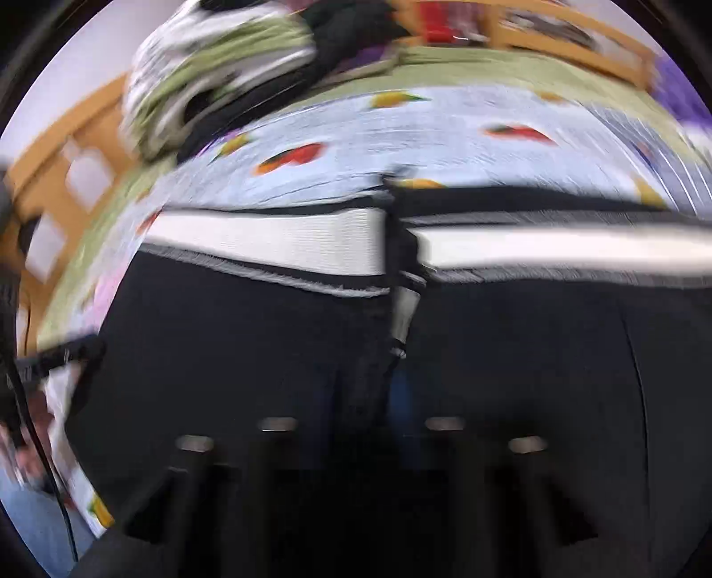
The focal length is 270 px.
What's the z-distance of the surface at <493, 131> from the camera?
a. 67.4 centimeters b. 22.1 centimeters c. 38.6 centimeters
b.
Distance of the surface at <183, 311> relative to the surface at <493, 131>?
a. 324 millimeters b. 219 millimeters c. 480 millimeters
a.
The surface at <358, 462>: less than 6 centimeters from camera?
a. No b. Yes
a.
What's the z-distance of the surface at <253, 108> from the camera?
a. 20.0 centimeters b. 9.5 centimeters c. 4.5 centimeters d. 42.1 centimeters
d.
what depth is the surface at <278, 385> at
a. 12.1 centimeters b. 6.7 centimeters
a.
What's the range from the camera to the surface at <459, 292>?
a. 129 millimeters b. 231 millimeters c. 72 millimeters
a.
